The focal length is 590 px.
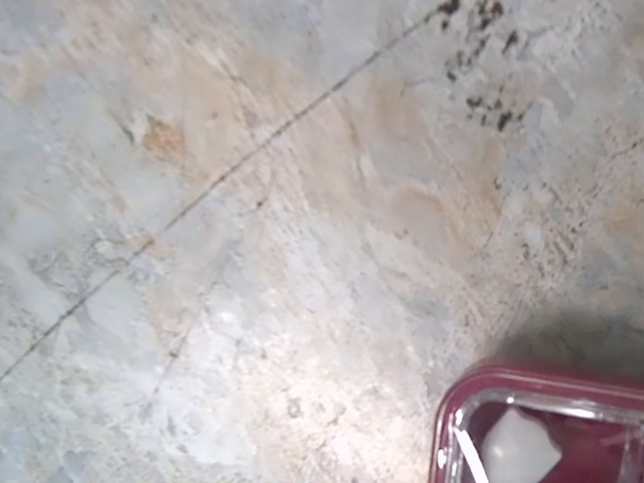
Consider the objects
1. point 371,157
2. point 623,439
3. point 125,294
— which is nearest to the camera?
point 623,439

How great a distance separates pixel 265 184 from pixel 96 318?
0.144 feet

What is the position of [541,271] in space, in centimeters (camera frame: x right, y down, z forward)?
(4.0, 0.5, 10.2)

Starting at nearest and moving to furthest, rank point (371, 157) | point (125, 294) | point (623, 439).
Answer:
point (623, 439), point (371, 157), point (125, 294)

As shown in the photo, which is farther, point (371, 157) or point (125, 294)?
point (125, 294)

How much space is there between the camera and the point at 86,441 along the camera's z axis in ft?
0.454

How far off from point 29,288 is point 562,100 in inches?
4.34

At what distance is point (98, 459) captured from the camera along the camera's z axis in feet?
0.452

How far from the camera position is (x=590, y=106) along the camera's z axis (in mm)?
98

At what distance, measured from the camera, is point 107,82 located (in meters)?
0.130

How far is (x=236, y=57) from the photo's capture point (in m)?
0.121

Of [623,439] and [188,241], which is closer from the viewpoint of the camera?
[623,439]

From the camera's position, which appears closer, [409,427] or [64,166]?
[409,427]

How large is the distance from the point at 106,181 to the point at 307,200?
39mm

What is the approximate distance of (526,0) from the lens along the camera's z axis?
10.1cm

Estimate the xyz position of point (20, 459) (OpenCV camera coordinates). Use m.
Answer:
(-0.060, 0.044, 0.145)

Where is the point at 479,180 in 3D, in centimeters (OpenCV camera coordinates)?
(2.9, -1.1, 10.6)

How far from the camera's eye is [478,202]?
106 mm

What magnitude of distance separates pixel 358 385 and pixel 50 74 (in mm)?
78

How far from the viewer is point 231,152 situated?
0.403 feet

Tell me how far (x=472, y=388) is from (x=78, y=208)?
84mm

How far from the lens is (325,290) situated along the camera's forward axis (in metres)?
0.118

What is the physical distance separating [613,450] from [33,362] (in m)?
0.117
